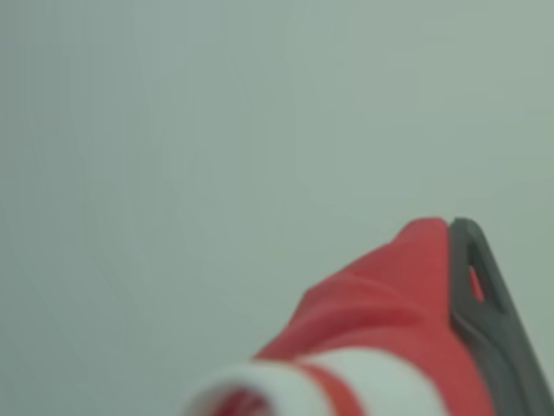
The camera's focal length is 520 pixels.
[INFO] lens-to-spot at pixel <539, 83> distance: 33 inches
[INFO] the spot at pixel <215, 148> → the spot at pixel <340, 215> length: 8 inches
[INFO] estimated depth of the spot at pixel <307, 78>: 34 inches
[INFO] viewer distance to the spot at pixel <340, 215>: 32 inches
